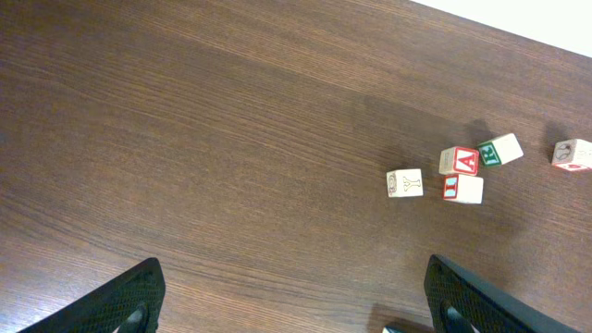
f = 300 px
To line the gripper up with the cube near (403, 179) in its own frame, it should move 12.2 cm right and 9.1 cm down.
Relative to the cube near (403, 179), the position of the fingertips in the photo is lower.
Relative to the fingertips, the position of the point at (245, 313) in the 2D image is lower.
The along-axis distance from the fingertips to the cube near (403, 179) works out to 23.0 cm.
